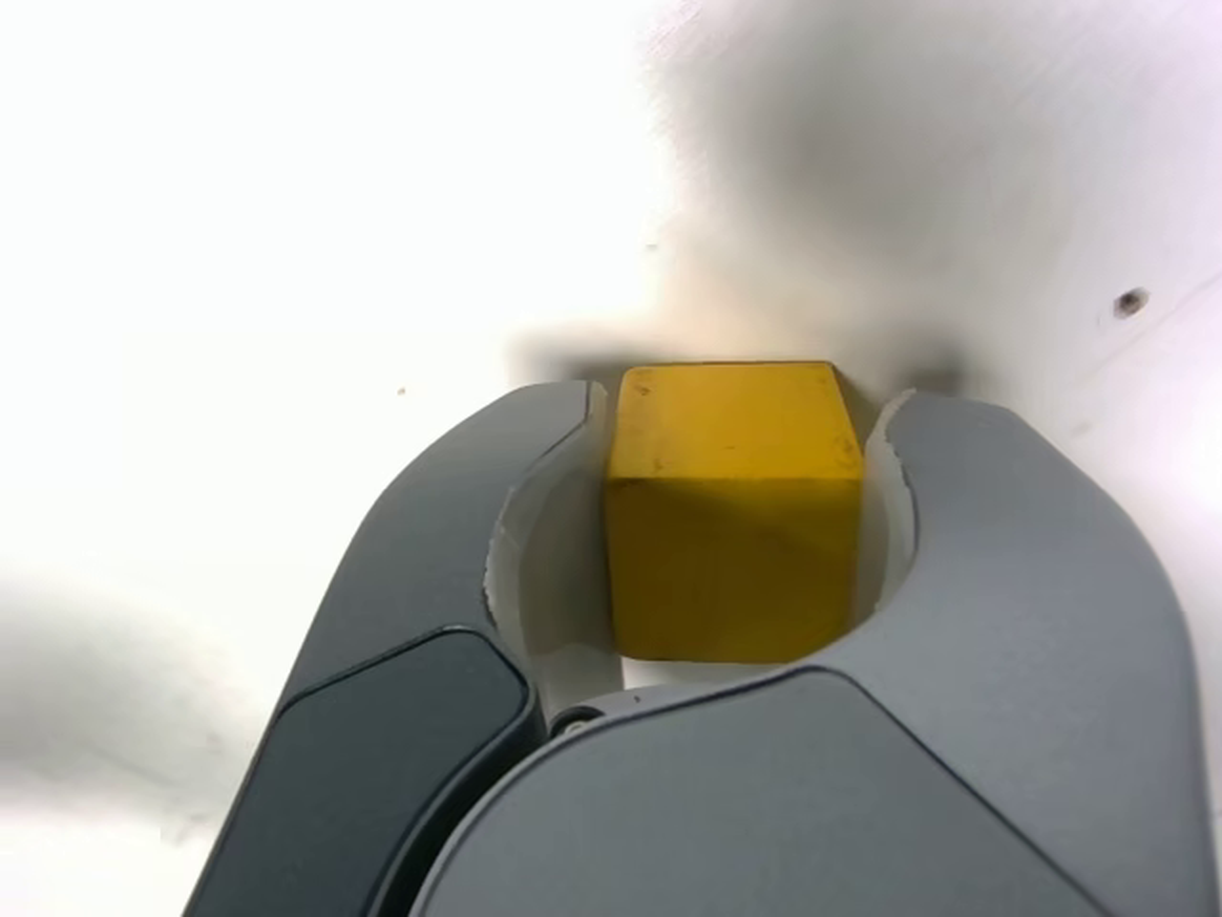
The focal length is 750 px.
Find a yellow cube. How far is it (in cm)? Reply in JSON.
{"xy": [736, 505], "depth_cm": 11.3}
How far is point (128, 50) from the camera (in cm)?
13.6
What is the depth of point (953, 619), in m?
0.066
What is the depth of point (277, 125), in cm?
13.9
